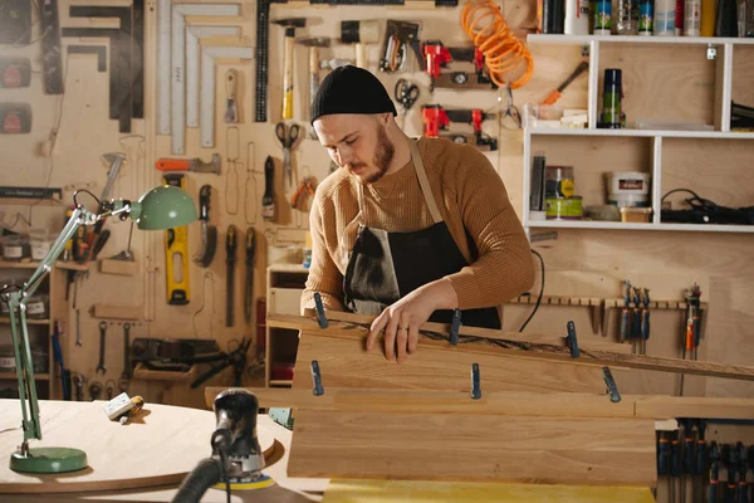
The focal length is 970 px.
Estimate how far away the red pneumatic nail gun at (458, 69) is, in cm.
486.7
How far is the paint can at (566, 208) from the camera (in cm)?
457.4
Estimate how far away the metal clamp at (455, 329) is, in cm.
224.2
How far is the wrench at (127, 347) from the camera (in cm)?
521.9
